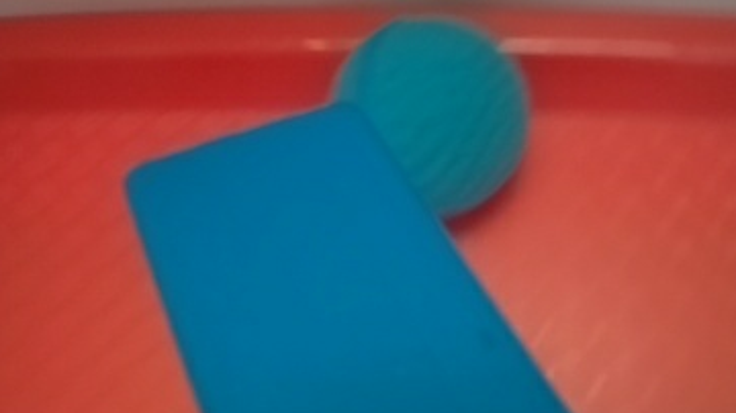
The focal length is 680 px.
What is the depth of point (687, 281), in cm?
15.7
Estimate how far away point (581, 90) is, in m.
0.164
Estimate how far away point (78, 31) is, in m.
0.165
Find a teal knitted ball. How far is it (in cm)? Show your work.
Position in the image: (436, 86)
Opposite edges: (381, 29), (507, 177)
Size in the image = sqrt((507 - 381)**2 + (177 - 29)**2) = 194 px
Physical size ~ 4.2 cm
Depth = focal length * physical size / size in the image = 680 * 4.2 / 194 = 14.7 cm
